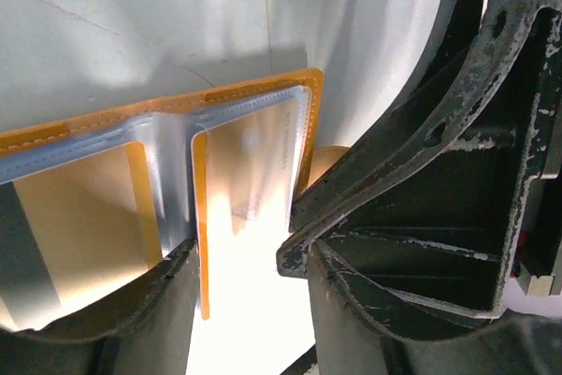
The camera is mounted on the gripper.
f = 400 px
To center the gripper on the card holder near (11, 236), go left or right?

left

